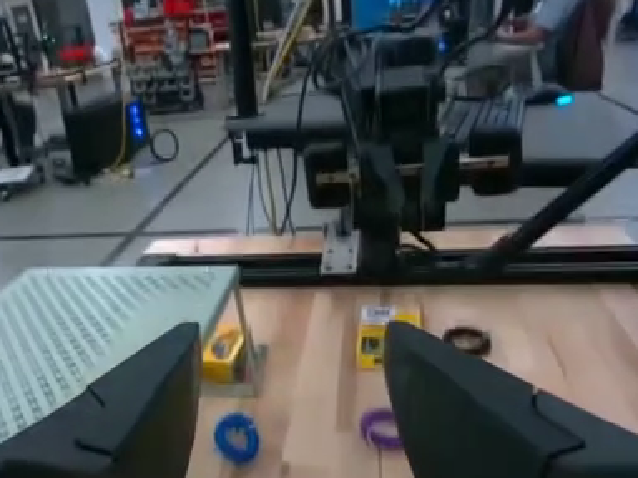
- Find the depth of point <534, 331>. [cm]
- Close to 65.4 cm.
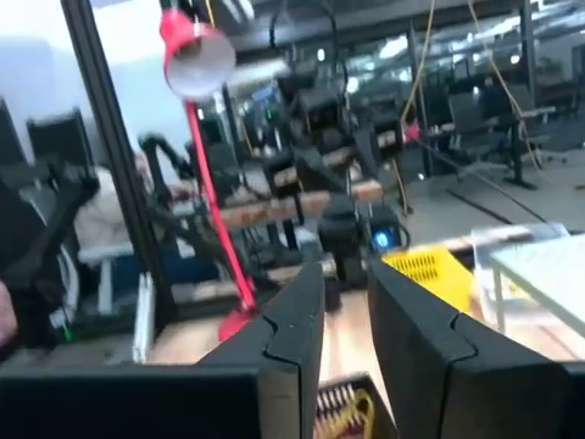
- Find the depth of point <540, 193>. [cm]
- Close to 352.1 cm.
